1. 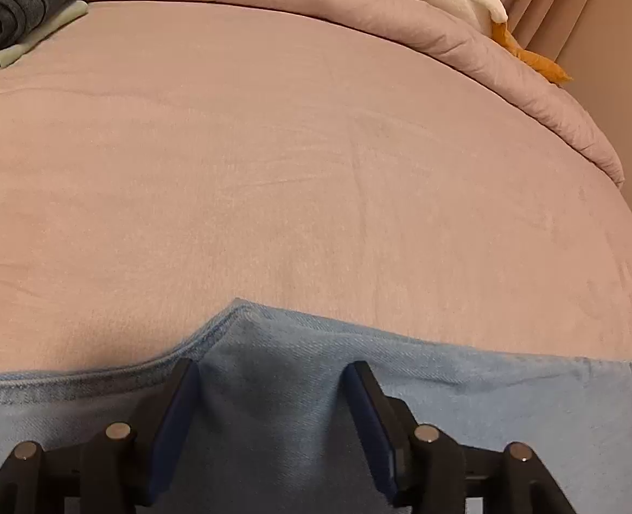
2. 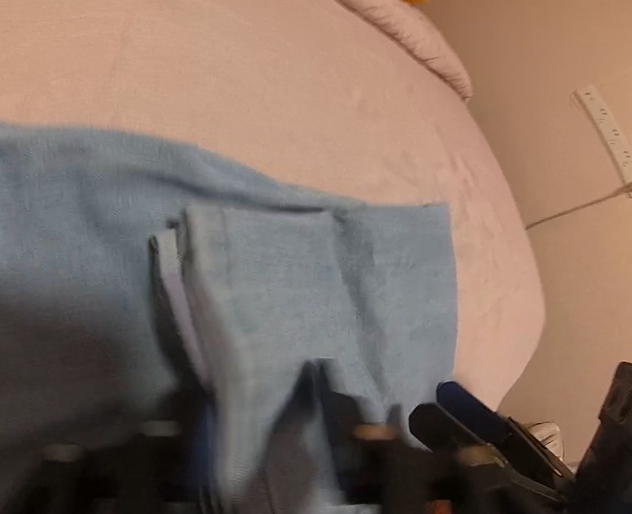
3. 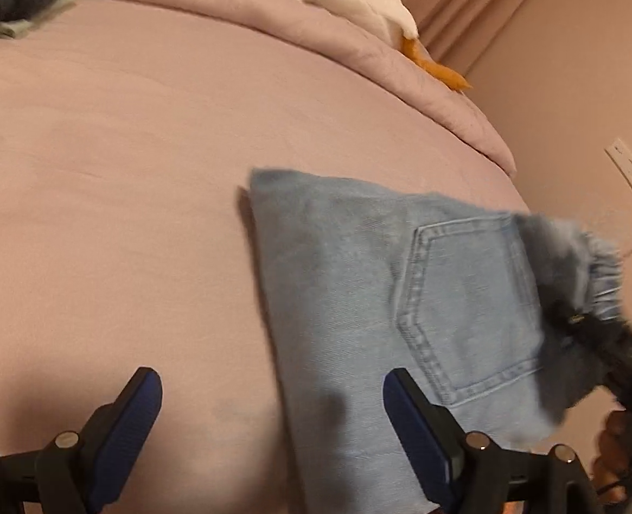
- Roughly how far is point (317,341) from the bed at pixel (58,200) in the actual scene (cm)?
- The distance is about 17.1 centimeters.
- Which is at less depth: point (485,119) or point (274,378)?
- Point (274,378), it seems.
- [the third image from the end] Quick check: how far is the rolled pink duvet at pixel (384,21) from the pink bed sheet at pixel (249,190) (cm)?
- About 42.2 centimeters apart.
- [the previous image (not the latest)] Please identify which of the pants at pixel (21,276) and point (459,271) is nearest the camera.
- the pants at pixel (21,276)
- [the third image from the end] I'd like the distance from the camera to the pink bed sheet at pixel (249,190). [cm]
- I'd estimate 16.5 centimeters.
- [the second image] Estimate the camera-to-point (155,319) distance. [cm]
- The camera is 10.5 centimeters from point (155,319).
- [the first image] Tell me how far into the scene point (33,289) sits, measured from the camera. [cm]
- Maybe 10.1 centimeters.
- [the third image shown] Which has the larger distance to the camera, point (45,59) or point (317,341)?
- Point (45,59), by depth.
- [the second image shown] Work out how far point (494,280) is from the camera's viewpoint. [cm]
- 37.3 centimeters.
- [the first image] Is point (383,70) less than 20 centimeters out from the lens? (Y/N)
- N
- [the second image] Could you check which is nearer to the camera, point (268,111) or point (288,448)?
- Looks like point (288,448).
